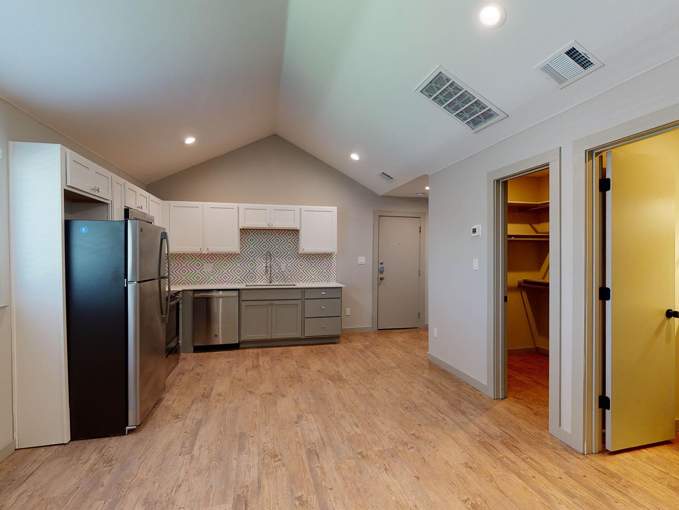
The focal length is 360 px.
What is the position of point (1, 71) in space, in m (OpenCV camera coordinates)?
(-2.04, -1.11, 2.20)

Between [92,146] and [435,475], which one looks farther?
[92,146]

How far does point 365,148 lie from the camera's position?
15.5ft

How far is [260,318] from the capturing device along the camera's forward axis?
517 cm

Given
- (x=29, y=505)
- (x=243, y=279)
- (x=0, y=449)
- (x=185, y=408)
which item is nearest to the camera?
(x=29, y=505)

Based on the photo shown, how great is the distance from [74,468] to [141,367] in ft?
2.33

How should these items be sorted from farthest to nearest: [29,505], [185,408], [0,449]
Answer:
[185,408]
[0,449]
[29,505]

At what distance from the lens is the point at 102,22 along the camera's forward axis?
2.14 meters

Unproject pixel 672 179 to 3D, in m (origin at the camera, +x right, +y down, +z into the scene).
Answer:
(2.43, -0.55, 2.62)

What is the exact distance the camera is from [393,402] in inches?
130

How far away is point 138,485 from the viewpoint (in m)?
2.11

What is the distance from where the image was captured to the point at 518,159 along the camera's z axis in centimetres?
307

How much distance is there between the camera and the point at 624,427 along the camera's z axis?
246cm

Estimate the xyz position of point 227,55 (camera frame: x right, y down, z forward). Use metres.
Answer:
(-0.92, -1.63, 2.97)

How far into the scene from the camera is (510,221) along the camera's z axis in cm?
488

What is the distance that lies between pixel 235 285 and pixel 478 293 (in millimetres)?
3495

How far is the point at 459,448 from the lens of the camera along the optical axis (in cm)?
250

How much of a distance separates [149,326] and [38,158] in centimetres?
142

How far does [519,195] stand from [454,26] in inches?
120

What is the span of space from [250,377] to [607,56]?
13.1 feet

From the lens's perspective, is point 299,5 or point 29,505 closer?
point 29,505

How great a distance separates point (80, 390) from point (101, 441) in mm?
400

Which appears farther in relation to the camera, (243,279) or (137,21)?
(243,279)
